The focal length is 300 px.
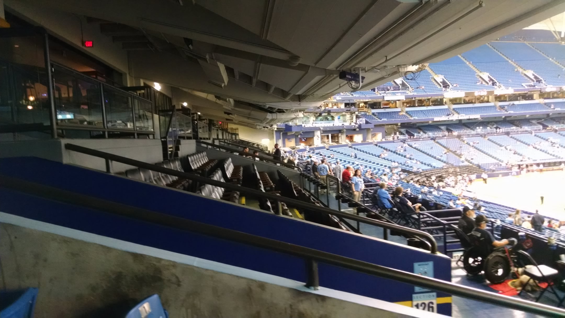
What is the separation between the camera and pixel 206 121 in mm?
20156

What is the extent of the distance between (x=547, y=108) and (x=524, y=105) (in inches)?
85.1

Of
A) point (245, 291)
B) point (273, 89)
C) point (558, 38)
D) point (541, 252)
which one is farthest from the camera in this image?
point (558, 38)

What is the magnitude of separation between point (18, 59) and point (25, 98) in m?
0.28

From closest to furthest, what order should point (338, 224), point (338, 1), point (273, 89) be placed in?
point (338, 1) → point (338, 224) → point (273, 89)

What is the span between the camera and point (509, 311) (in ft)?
12.1

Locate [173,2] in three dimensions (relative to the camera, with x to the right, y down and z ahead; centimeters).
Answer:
(-125, -179, 342)

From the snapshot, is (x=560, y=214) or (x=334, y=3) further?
(x=560, y=214)

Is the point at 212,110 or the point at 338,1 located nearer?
the point at 338,1

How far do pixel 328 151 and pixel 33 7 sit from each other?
83.3ft

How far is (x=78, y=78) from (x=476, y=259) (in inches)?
238

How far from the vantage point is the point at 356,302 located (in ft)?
5.05

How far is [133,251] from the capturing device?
1468 mm

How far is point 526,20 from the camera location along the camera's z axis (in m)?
2.94

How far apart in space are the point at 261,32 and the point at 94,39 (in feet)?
13.6

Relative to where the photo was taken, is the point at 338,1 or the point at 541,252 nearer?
the point at 338,1

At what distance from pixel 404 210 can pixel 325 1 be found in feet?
17.9

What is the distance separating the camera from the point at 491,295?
1.42 m

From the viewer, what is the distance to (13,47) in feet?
7.20

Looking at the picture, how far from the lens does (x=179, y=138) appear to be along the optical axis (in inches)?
283

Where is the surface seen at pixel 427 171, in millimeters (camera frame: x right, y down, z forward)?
(11370, 976, 23438)

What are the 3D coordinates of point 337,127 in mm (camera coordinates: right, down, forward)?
(6337, -3641, 34188)

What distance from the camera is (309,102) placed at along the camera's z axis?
9664 mm
